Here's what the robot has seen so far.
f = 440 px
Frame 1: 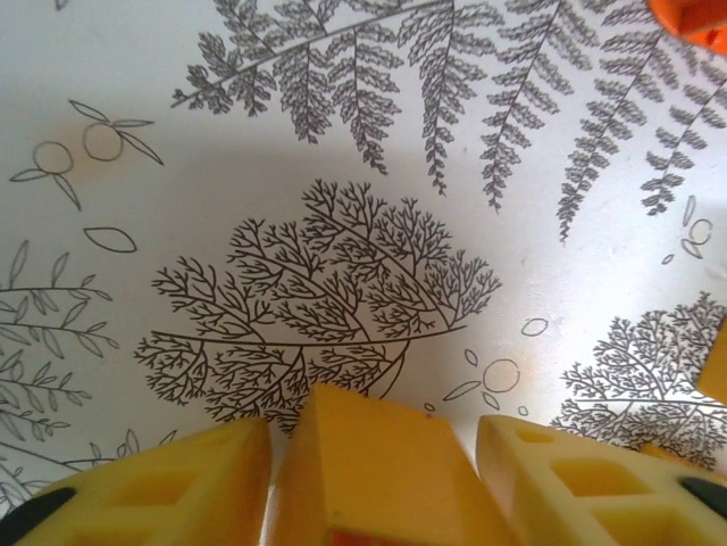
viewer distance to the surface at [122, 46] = 0.08 m
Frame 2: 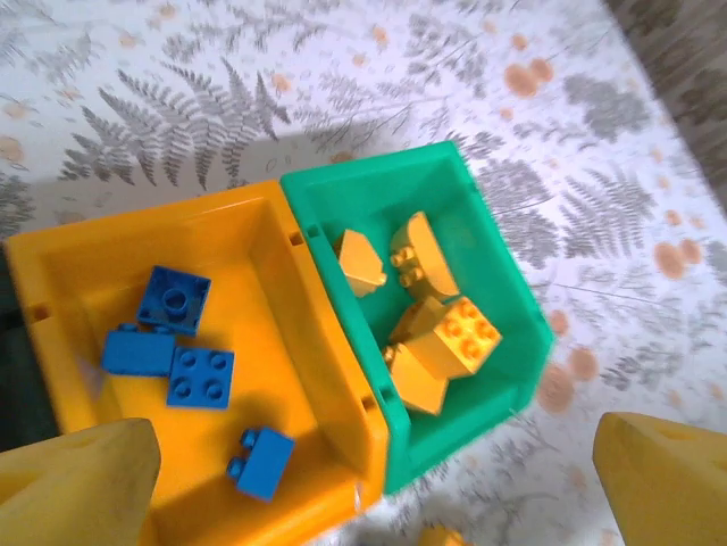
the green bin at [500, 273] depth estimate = 0.27 m
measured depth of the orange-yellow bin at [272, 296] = 0.27 m
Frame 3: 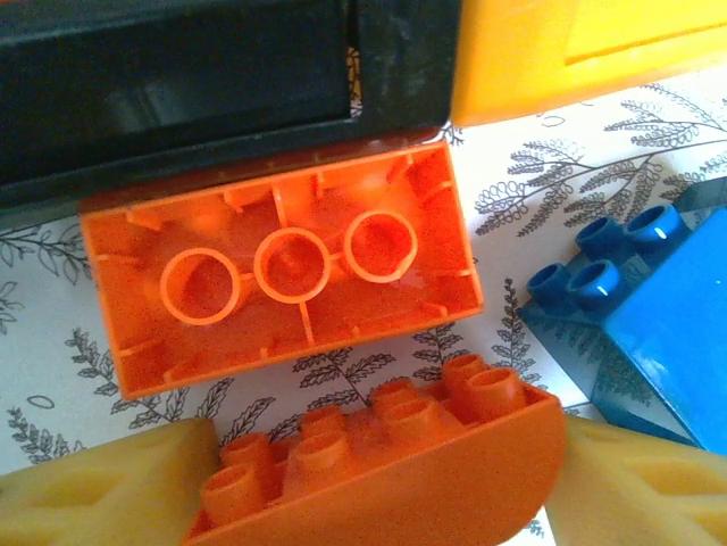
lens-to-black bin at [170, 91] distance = 0.06 m
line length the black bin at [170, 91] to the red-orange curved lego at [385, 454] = 0.06 m
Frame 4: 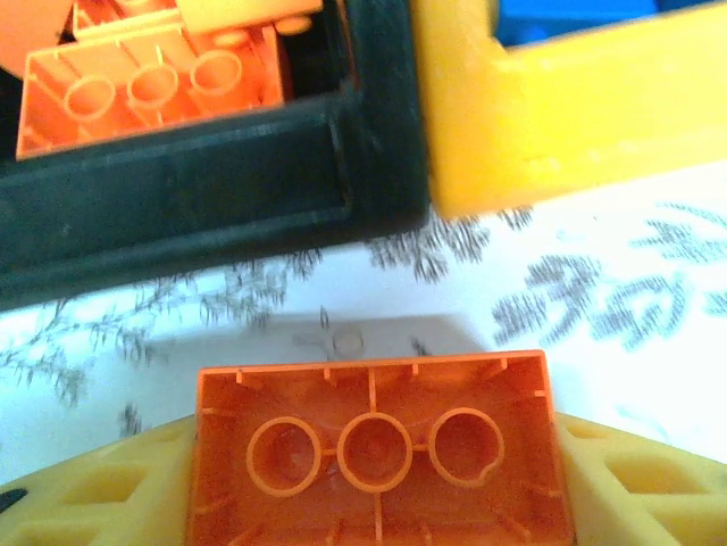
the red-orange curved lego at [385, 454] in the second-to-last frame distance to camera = 0.07 m
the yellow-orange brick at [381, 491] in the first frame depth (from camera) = 0.07 m
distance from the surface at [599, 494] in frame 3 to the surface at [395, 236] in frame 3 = 0.05 m
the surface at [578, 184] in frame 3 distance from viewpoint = 0.11 m
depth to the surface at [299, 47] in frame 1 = 0.08 m
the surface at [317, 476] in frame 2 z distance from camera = 0.25 m
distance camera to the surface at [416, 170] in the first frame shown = 0.09 m
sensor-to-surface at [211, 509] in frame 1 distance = 0.06 m
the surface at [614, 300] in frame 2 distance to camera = 0.40 m
